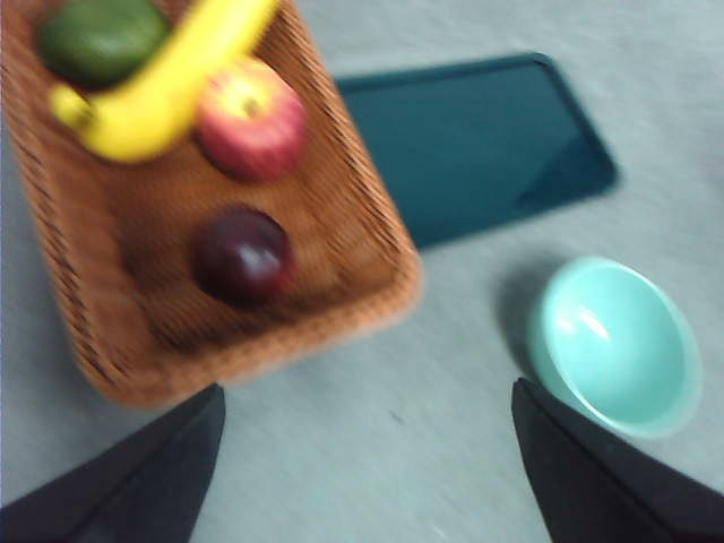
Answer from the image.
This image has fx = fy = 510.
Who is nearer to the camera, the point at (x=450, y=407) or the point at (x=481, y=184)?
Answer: The point at (x=450, y=407).
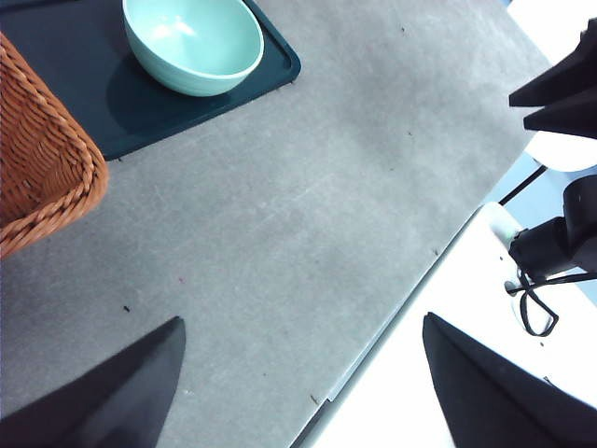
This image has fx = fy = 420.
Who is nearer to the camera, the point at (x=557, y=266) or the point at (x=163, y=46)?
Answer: The point at (x=163, y=46).
